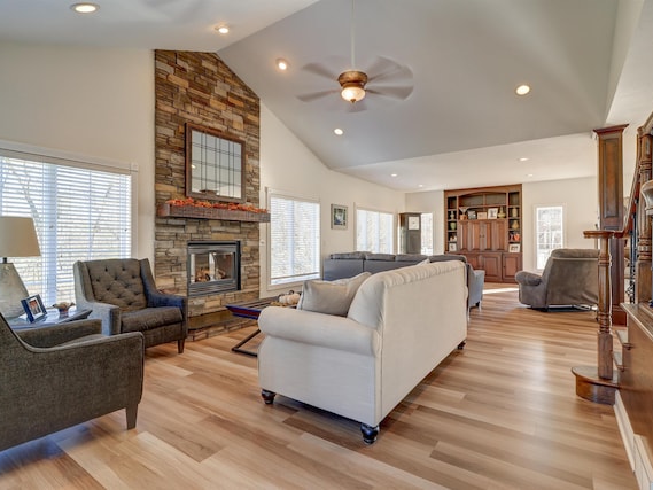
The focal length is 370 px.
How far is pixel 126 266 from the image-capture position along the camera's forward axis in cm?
405

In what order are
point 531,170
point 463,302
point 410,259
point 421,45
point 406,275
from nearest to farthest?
point 406,275
point 463,302
point 421,45
point 410,259
point 531,170

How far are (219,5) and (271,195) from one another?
10.3 ft

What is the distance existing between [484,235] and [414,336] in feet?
25.9

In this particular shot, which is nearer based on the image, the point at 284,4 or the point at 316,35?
the point at 284,4

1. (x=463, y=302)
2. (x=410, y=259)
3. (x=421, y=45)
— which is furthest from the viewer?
(x=410, y=259)

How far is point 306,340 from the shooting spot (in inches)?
91.6

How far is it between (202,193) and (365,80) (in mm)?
2731

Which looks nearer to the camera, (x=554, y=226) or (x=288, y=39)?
(x=288, y=39)

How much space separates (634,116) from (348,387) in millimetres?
4886

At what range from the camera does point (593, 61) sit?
3965 mm

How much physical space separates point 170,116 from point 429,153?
4.10 metres

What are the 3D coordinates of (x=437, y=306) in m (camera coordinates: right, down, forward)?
(0.90, 0.50, 2.95)

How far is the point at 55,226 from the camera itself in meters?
3.87

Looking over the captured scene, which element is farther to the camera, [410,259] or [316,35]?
[410,259]

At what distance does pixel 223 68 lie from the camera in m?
5.56

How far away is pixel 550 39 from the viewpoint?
3.91 m

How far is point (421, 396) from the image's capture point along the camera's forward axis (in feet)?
8.85

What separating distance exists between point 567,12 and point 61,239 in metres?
5.56

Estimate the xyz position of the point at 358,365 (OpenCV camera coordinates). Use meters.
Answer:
(0.19, 0.70, 2.16)

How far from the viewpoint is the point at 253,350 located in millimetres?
3892

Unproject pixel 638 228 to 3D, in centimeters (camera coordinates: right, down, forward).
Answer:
(184, -9, 212)

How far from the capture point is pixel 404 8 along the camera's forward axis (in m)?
4.02
